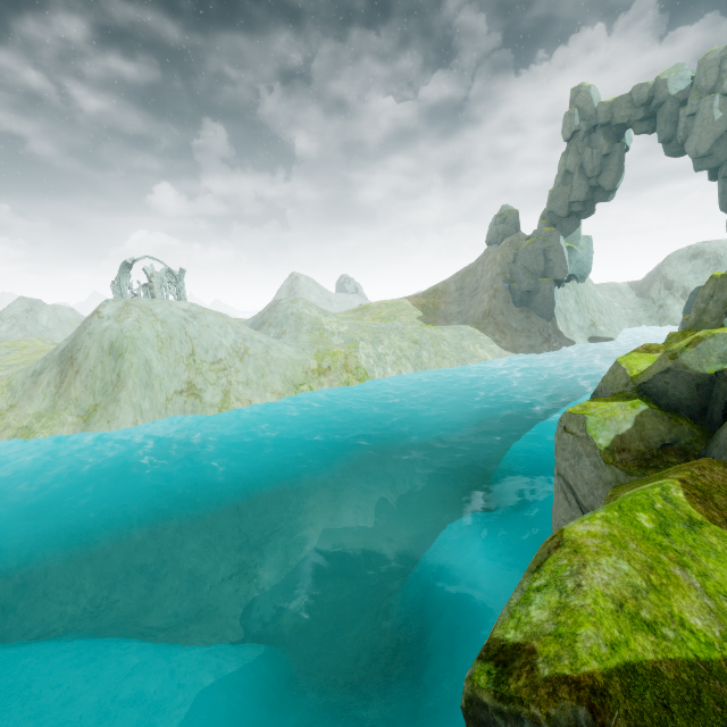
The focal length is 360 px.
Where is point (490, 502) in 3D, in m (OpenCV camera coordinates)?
(7.26, 7.97, 20.83)

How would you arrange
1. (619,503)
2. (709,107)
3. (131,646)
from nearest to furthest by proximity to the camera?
(619,503)
(131,646)
(709,107)

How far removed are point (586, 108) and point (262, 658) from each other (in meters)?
58.4

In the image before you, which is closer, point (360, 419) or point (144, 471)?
point (144, 471)

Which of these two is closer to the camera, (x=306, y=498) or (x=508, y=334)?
(x=306, y=498)

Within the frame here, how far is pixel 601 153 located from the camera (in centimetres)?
4222

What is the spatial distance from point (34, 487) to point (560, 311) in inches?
2125

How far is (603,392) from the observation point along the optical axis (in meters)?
12.1

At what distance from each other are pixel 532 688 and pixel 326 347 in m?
33.2

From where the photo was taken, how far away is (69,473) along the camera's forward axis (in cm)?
2230

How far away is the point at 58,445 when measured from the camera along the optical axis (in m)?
23.9

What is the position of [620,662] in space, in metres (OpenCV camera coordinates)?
(2.35, 2.73, 3.32)

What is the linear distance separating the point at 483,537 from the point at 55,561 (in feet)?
68.5

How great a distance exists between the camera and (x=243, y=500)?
2288 cm

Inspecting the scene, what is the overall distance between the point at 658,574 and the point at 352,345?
108 ft

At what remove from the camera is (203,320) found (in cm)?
3034

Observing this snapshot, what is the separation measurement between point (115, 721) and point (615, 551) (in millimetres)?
12284

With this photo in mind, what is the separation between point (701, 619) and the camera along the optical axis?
378 centimetres

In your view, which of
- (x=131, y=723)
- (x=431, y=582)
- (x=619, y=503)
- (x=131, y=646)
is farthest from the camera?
(x=431, y=582)

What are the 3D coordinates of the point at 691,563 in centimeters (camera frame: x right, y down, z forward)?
(393, 240, 436)

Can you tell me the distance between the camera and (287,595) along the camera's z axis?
62.7 feet

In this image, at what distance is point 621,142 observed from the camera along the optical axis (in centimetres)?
4141
